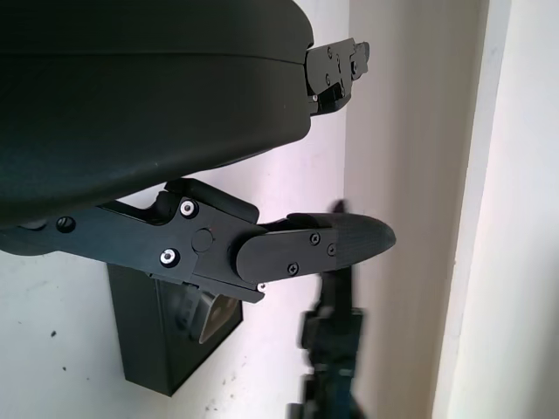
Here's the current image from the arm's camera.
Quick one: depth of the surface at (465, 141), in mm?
477 millimetres

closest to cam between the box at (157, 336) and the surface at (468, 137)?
the box at (157, 336)

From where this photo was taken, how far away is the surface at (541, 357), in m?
0.534 metres

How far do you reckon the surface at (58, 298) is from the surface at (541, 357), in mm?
668 millimetres

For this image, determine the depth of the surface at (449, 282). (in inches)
20.9 inches

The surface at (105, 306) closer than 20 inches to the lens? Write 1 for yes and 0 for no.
1

